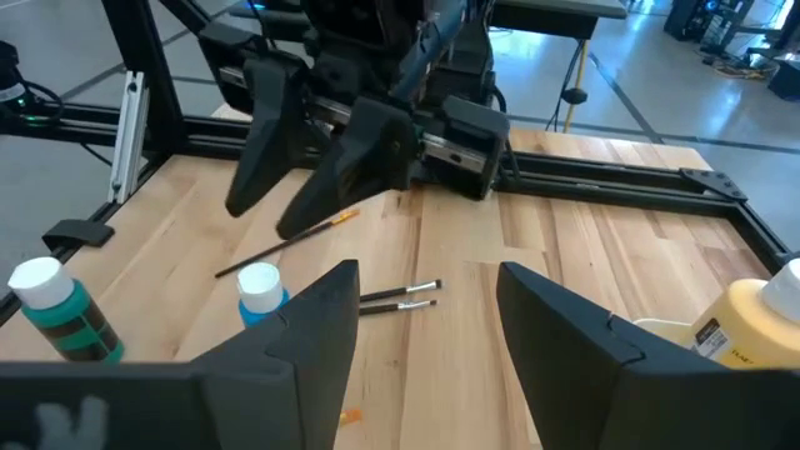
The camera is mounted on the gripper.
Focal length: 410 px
If the white cap at (40, 281) gets towed away from the middle of the image, which side goes last, right or left?
Answer: right
On a centred gripper, which side is a bumper pad against the teal bottle at (59, 306) least needed, left or right?
Answer: right
Imagine a barrier running down the right edge of the frame. Which would be nearer to it sideways, the yellow bottle at (743, 335) or the white cap at (40, 281)?
Answer: the yellow bottle
Which side edge, left or right, could the yellow bottle at (743, 335) reach with the shorter sideways trip?
Answer: right
